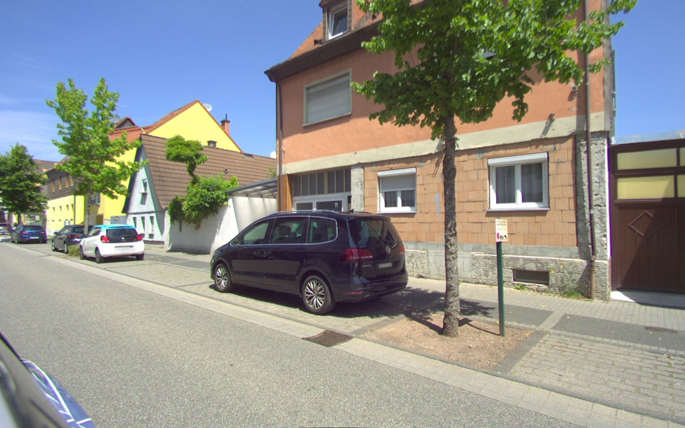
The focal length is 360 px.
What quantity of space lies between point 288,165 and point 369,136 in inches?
142

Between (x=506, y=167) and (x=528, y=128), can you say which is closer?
(x=528, y=128)

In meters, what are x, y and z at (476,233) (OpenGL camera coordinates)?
(3.36, -0.49, -8.57)

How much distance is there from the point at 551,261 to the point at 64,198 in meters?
40.7

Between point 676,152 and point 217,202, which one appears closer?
point 676,152

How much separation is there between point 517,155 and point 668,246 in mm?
3317

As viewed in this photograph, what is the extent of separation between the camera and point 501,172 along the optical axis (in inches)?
340

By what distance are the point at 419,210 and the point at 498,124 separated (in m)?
2.78

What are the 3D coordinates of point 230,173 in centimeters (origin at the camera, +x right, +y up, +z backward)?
(-763, 275, -2543)

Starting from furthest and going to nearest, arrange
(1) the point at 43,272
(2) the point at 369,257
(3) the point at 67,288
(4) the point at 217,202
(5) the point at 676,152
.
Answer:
(4) the point at 217,202 > (1) the point at 43,272 > (3) the point at 67,288 > (5) the point at 676,152 > (2) the point at 369,257

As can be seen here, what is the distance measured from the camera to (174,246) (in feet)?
62.2

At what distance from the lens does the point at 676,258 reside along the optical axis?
701 centimetres

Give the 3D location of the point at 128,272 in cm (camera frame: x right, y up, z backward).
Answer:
(-677, -187, -1155)

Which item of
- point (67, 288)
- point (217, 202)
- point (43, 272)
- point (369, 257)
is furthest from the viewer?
point (217, 202)

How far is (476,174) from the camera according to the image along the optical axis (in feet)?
28.2

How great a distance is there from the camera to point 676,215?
23.1ft

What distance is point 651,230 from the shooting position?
7271mm

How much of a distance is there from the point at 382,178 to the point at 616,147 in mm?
5458

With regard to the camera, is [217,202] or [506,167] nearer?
[506,167]

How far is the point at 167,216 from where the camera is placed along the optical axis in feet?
64.3

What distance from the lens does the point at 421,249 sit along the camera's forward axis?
9485mm

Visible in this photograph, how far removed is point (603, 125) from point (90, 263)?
17.3 m

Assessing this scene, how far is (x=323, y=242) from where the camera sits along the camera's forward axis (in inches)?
229
